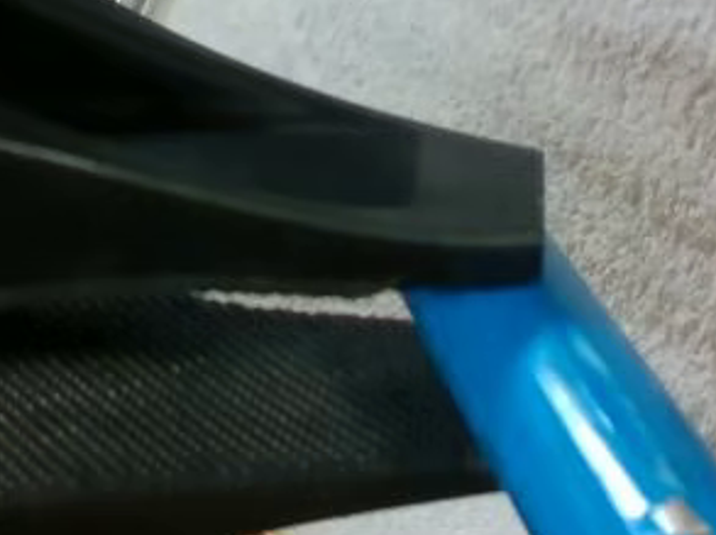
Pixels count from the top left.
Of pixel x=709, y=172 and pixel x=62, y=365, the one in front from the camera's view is pixel x=62, y=365.
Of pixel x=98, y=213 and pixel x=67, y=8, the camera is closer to pixel x=98, y=213.
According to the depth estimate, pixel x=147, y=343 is 6.5 inches from the camera.
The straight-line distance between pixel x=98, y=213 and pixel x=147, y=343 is 1.2 inches.
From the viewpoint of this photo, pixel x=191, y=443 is 6.1 inches away.
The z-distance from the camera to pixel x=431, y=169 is 6.2 inches.
